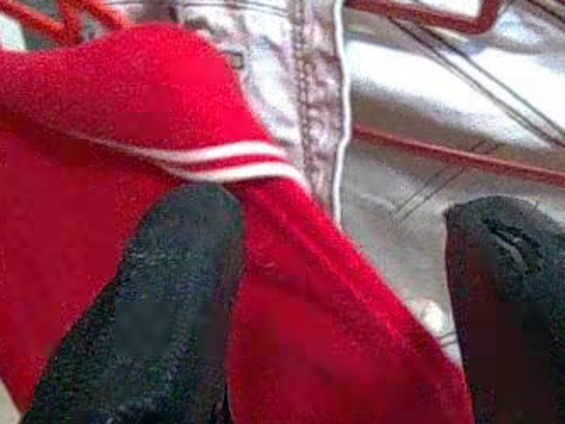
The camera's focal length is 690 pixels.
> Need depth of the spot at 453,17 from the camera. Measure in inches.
10.2 inches
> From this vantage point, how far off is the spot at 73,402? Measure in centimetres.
6.2 centimetres
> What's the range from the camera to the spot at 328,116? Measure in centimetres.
26.5 centimetres
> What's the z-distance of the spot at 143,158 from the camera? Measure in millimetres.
162 millimetres
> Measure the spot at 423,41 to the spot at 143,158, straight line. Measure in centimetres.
15.3 centimetres
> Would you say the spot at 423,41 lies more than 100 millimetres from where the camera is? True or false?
true
